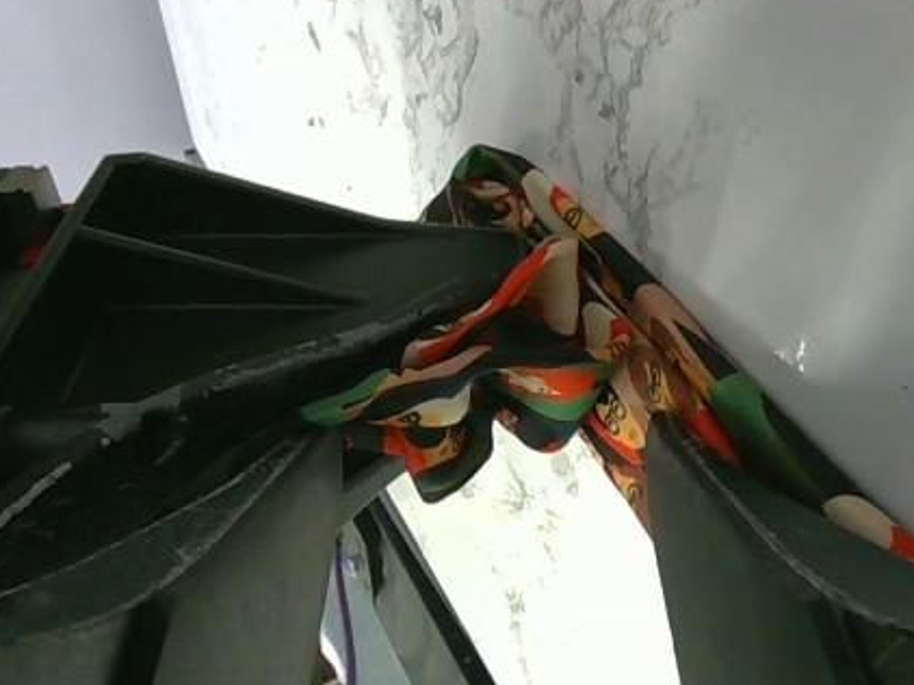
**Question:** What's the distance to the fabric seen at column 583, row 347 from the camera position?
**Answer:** roughly 15.5 cm

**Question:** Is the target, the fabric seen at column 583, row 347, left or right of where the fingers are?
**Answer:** right

